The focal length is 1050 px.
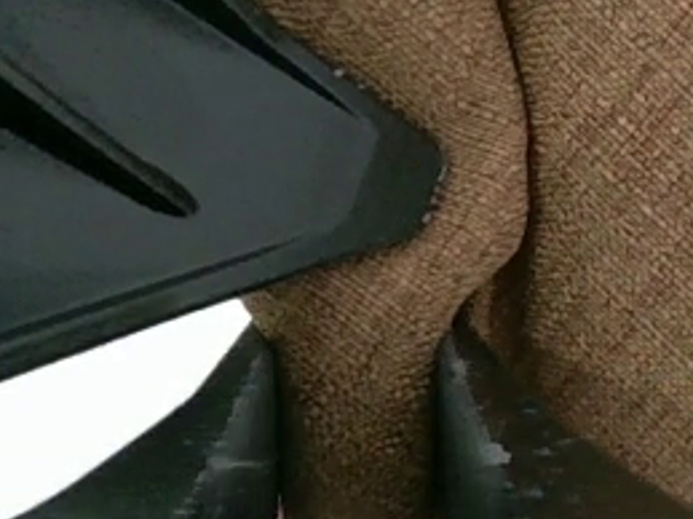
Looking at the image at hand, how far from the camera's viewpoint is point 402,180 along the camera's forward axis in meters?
0.126

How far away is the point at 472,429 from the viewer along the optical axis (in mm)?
107

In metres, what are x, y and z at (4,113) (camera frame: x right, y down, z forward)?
(-0.032, -0.014, 0.097)

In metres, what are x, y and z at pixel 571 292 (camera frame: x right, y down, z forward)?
(0.030, 0.004, 0.138)

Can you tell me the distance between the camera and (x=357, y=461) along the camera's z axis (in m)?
0.138

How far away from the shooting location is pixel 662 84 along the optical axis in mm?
126

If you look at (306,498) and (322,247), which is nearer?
(322,247)

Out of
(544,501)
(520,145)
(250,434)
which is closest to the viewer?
(544,501)

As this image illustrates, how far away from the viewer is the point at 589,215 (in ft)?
0.440

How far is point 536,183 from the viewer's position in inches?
5.41

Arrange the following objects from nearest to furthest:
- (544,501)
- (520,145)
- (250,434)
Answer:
(544,501), (250,434), (520,145)

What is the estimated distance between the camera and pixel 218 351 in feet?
0.596

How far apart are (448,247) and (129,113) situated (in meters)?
0.044

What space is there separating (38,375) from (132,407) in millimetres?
27

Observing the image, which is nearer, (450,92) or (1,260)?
(1,260)

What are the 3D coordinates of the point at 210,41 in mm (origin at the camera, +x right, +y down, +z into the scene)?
(-15, -24, 113)

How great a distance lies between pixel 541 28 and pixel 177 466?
0.073 meters

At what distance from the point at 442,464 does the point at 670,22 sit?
0.203 ft

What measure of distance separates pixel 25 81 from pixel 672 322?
82mm

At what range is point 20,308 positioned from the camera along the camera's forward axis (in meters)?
0.096

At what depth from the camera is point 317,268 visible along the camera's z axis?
0.129 metres
